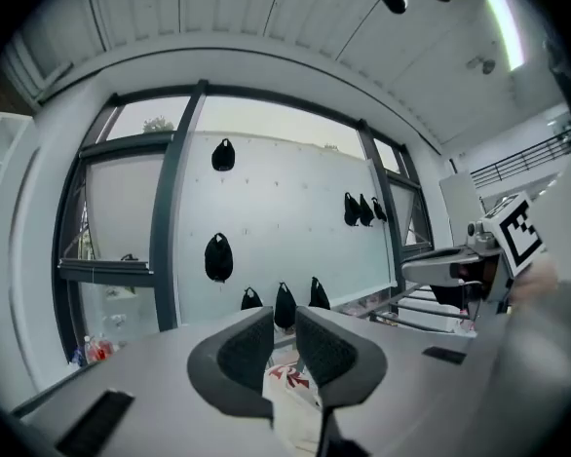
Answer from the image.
Compute the depth of point (205, 170) in camera coordinates. Use a full sentence.
In this image, the depth of point (205, 170) is roughly 31.7 inches.
How much more depth does point (365, 192) have than point (266, 223)? Tell me briefly.
Relative to point (266, 223), point (365, 192) is further back by 13.4 inches.
Of the two, point (252, 150) and point (266, 267), which one is farther back? Use a full sentence.
Comparing point (266, 267) and point (252, 150), the more distant object is point (252, 150).
Need to know the nearer one: point (415, 168) or point (266, 209). Use a full sentence.
In this photo, of point (415, 168) and point (266, 209), the one closer to the camera is point (266, 209).
I'm wondering how far point (266, 209) is from point (205, 170). Tell me briefly.
The Euclidean distance from point (205, 170) to point (266, 209) measures 17.8 inches.
